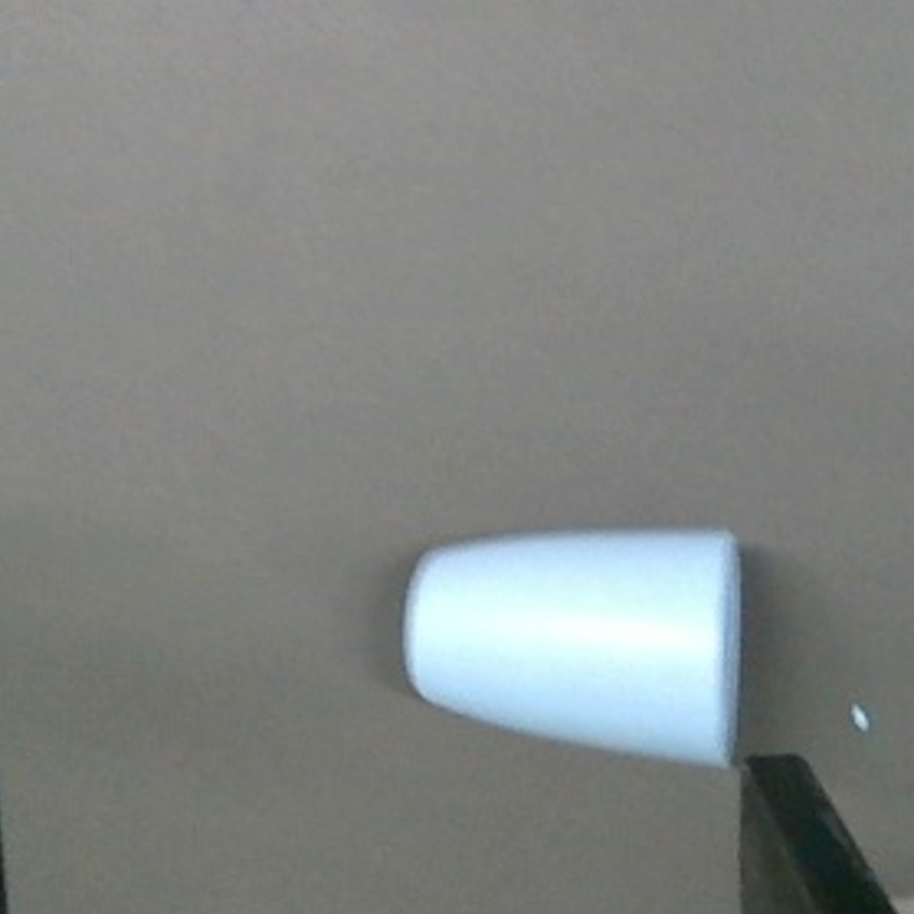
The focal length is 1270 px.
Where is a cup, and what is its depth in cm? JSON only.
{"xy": [594, 640], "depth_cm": 41.2}
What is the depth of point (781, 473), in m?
0.46
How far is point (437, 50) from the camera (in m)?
0.47
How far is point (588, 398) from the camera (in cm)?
46.6
